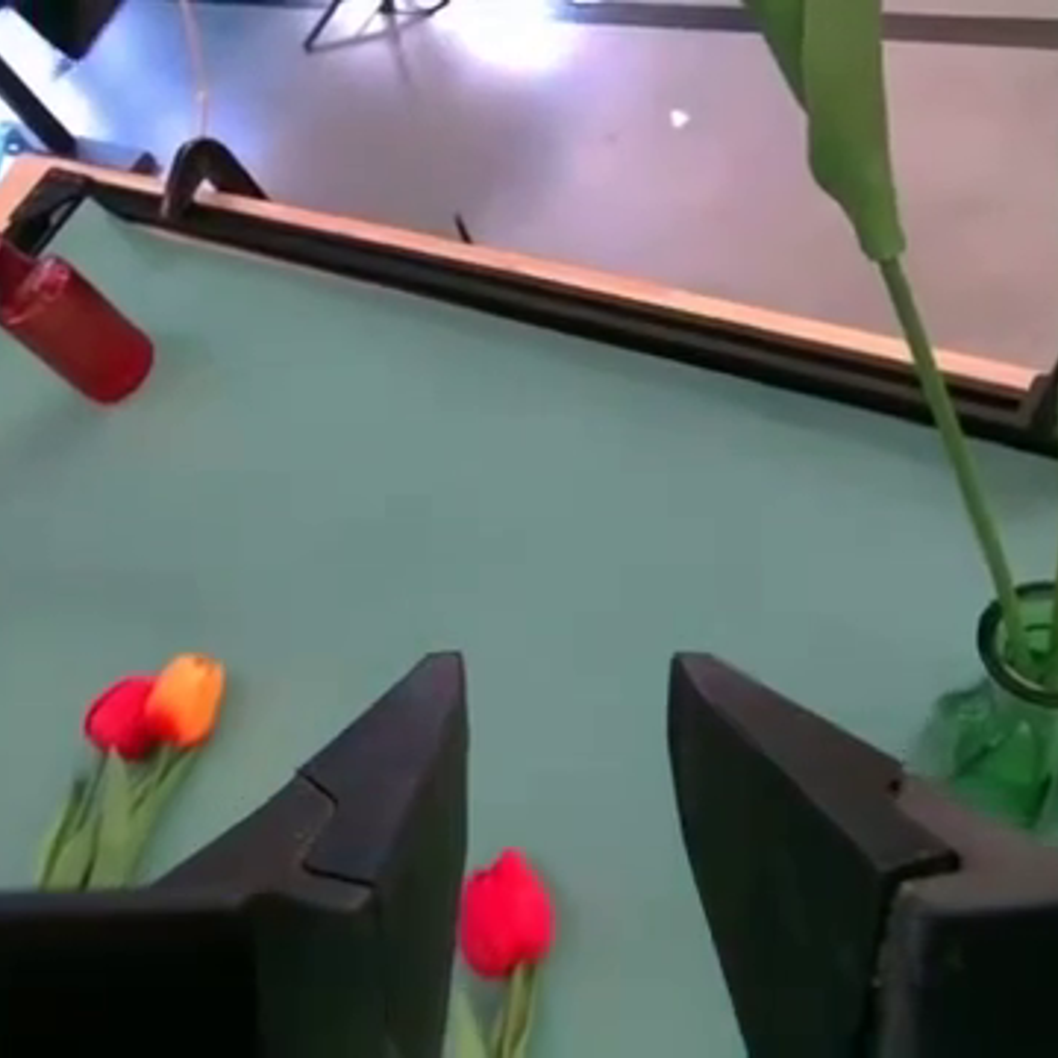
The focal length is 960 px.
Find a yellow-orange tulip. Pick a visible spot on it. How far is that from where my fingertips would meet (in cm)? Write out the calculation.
Where the fingertips would meet: pixel (590, 692), depth ≈ 10.9 cm
Yellow-orange tulip: pixel (189, 689), depth ≈ 47.8 cm
Ahead = object depth - fingertip depth = 47.8 - 10.9 = 36.9 cm
Right of the fingertips ≈ -16.5 cm
Down from the fingertips ≈ 6.1 cm
Straight-line distance = √(ahead² + right² + down²) = √(36.9² + (-16.5)² + 6.1²) = 40.9 cm
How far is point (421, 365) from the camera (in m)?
0.568
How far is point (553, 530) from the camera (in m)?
0.479
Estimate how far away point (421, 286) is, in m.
0.594
